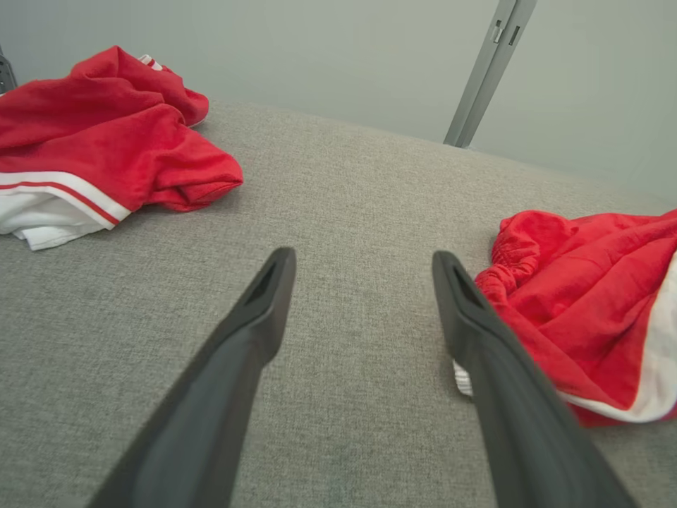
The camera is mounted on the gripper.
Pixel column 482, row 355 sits 7.1 centimetres from the camera.
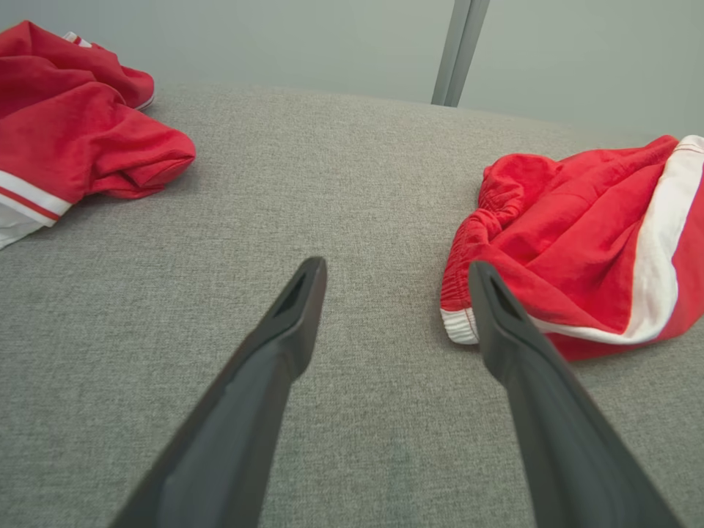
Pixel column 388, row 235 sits 23.2 centimetres from the camera.
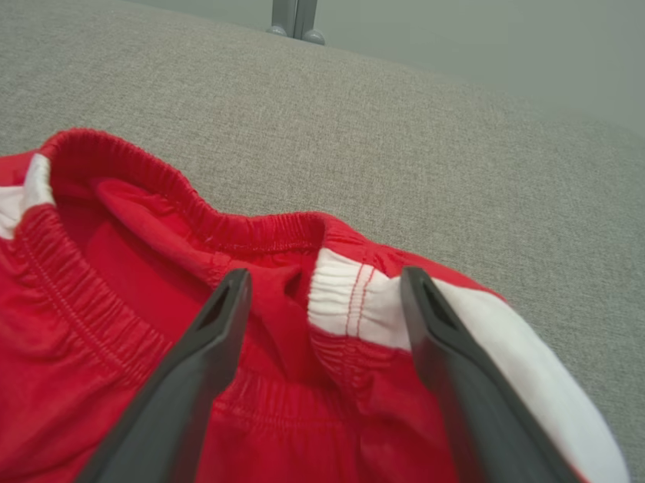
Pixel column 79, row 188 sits 15.5 centimetres from the camera.
